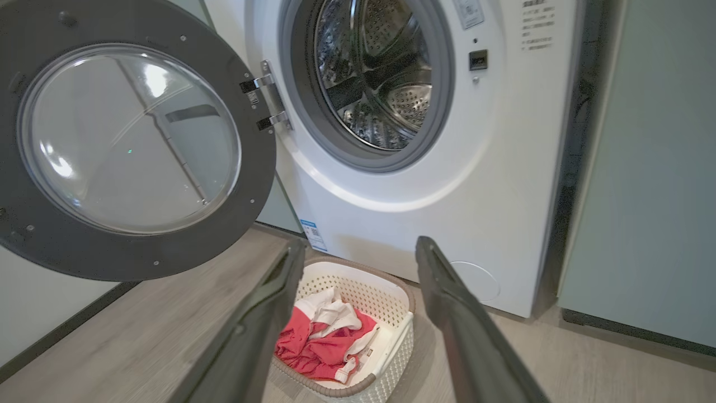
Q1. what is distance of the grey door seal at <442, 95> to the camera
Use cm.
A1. 37.9 cm.

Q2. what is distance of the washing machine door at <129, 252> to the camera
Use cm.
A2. 43.6 cm.

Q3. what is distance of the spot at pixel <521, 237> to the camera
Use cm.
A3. 42.1 cm.

